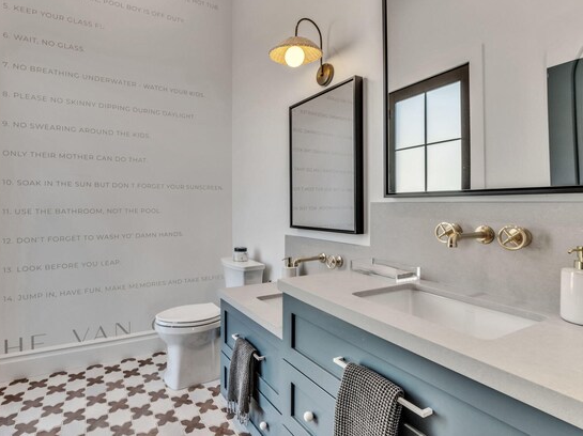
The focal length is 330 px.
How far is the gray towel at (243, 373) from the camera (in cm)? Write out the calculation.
Opposite edges: (245, 338), (238, 419)
Actual span ~ 37.2 cm
Span in the image = sqrt((245 - 238)**2 + (419 - 338)**2) = 81 px
Depth = focal length * actual span / span in the image = 330 * 37.2 / 81 = 151.6 cm
